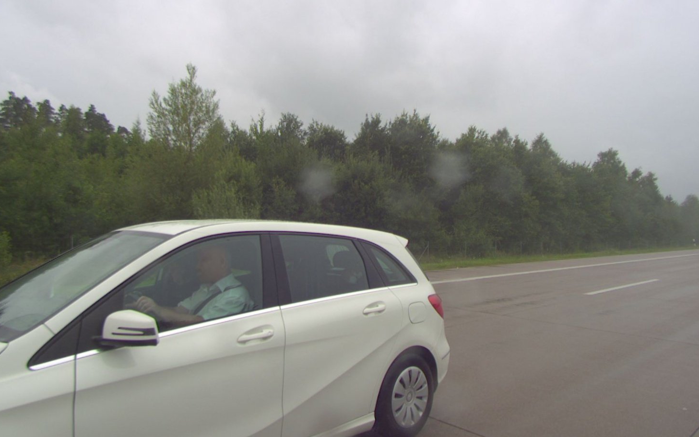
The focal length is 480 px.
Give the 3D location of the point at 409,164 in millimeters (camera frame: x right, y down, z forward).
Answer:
(6060, -5242, 49304)

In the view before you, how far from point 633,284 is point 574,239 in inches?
2057

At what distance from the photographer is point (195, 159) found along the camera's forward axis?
74.1 feet

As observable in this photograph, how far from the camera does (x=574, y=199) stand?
68532mm

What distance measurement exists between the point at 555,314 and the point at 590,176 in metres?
67.2

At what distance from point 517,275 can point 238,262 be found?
1498 cm

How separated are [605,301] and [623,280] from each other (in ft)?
16.5

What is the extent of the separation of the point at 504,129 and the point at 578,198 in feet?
58.5

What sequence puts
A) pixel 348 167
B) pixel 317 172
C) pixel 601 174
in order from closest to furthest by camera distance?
pixel 317 172
pixel 348 167
pixel 601 174

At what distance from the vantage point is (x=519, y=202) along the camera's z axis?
51.3 metres

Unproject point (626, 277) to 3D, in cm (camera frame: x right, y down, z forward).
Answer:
(895, 186, 1624)

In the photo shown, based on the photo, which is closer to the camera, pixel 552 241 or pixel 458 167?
pixel 458 167

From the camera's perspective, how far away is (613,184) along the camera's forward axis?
73.9m

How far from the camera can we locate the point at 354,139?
51.3 m

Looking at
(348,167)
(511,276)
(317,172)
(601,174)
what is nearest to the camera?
(511,276)

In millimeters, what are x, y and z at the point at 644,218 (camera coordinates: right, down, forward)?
(45787, 64, 78527)

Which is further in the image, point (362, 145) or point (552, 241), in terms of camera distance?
point (552, 241)

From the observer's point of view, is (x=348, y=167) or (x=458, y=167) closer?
(x=348, y=167)

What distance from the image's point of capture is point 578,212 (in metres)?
63.9

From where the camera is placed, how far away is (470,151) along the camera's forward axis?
188 ft

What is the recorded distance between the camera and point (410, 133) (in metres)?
49.8

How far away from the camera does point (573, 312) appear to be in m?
8.96

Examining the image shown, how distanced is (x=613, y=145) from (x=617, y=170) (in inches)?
152
